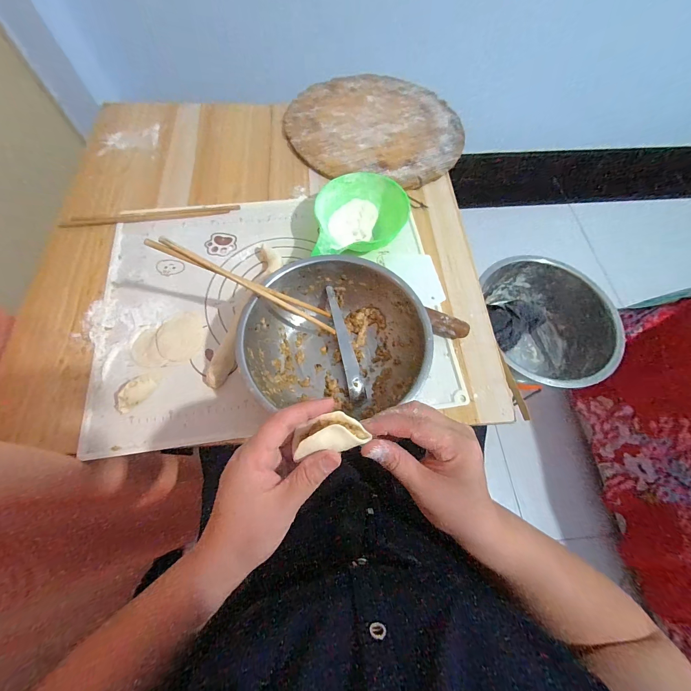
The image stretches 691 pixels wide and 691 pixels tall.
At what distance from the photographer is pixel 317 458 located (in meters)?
0.22

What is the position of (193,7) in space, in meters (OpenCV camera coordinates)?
(-0.410, -0.913, 0.836)

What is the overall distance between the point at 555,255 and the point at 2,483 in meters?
1.78

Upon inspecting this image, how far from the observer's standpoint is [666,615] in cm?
69.7

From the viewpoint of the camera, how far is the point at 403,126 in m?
0.65

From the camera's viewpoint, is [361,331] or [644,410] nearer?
[361,331]

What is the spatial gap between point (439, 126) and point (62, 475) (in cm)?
86.9

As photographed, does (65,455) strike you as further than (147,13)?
No

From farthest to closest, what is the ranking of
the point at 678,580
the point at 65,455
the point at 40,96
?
the point at 40,96 → the point at 678,580 → the point at 65,455

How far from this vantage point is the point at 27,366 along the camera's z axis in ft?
1.37

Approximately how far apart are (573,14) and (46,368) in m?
0.96

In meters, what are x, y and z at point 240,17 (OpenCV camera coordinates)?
(-0.292, -0.913, 0.863)

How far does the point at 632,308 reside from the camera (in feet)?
2.60

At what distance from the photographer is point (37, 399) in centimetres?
40.2

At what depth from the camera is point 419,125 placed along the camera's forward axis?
0.66 m

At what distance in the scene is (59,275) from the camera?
47.7cm

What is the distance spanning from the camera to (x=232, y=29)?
0.88 metres

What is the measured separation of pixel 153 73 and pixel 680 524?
175.3cm

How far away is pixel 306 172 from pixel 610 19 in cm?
50.7

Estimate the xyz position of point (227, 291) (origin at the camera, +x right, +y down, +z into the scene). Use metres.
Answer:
(-0.179, -0.083, 0.471)

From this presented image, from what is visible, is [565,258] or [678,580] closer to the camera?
[678,580]

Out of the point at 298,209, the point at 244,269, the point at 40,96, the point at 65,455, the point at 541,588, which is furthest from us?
the point at 40,96

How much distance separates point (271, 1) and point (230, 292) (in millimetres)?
925
